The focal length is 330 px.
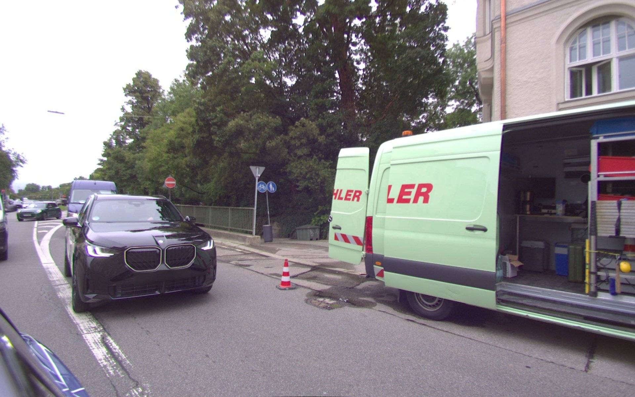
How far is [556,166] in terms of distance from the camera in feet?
16.2

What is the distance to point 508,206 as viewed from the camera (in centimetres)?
369

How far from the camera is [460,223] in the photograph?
13.3 ft

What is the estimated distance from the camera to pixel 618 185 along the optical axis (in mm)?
4288

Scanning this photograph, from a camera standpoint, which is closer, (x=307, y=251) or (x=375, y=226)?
(x=375, y=226)

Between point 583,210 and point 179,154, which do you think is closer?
point 583,210

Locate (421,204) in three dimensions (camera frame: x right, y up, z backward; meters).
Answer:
(1.47, -0.09, -4.47)

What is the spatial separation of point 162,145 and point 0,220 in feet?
65.4

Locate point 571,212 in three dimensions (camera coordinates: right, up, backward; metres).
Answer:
(3.61, -0.21, -4.61)

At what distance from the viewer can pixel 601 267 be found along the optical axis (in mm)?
3932

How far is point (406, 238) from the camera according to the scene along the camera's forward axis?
4.57 meters

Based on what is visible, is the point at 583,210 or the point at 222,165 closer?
the point at 583,210

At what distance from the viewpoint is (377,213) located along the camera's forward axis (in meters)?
5.16

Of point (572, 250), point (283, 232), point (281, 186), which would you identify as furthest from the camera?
point (281, 186)

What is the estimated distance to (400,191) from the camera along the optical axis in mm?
4746

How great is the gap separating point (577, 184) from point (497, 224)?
81.2 inches

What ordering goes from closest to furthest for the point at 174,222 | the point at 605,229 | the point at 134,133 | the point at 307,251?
the point at 605,229, the point at 174,222, the point at 307,251, the point at 134,133

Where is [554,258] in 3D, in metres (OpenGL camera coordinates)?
(3.60, -0.89, -4.91)

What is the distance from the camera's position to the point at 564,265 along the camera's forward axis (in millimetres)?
4851

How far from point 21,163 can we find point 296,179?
204 feet

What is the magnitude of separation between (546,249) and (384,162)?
2.59 m

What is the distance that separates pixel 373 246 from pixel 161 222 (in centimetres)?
410

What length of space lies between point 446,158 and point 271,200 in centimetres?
1878
